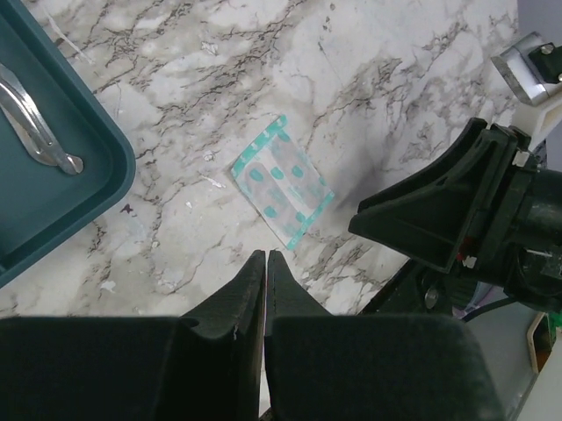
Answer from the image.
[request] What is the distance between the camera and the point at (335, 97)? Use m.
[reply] 0.294 meters, roughly.
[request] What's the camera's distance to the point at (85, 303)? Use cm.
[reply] That's 19.7 centimeters.
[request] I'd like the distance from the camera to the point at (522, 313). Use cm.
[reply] That's 67.3 centimeters.
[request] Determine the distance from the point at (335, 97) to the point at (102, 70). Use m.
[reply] Approximately 0.180 meters.
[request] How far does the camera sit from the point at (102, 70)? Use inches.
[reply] Maybe 7.3 inches.
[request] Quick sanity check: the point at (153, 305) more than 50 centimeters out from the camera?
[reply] No.
